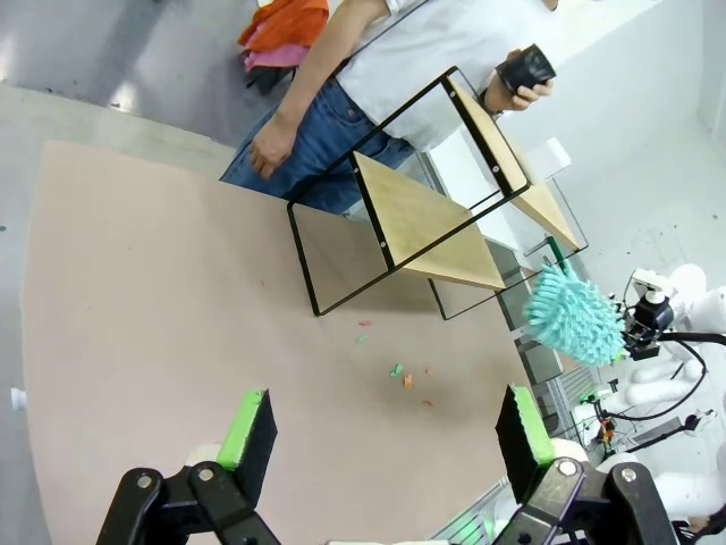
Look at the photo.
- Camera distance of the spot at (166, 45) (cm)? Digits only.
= 205.5
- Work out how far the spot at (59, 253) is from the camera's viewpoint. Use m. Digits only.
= 0.358
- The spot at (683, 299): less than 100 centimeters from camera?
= yes
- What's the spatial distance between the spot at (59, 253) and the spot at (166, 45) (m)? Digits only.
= 2.381
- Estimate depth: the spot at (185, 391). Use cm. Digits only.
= 40.8
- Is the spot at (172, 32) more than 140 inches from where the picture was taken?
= no
